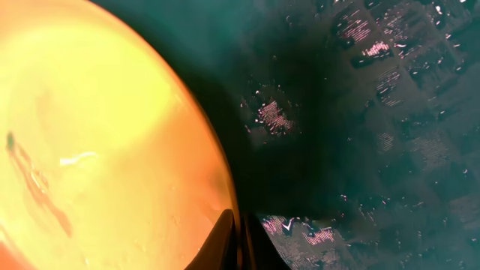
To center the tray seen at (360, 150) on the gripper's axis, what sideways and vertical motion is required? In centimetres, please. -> 4.5 right, then 2.9 up
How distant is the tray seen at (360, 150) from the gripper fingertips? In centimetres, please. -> 5.4
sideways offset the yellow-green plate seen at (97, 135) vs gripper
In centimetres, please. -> 6.1 left
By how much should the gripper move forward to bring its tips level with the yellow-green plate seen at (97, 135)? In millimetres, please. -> 23
